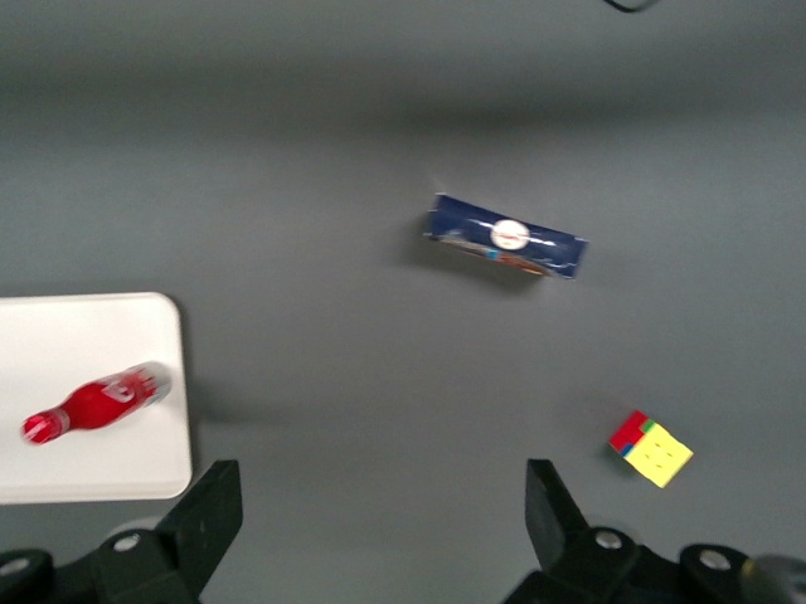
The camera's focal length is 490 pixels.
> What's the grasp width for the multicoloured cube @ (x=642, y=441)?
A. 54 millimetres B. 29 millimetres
A
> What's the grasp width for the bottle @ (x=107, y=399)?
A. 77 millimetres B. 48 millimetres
B
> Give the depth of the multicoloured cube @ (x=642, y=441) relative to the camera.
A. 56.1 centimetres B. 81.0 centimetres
A
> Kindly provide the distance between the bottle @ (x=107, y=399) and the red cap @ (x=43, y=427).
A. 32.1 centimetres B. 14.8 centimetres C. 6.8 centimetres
C
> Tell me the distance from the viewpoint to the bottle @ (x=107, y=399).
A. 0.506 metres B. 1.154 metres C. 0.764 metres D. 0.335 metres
A
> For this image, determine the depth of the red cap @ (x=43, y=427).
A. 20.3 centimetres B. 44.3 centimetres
B
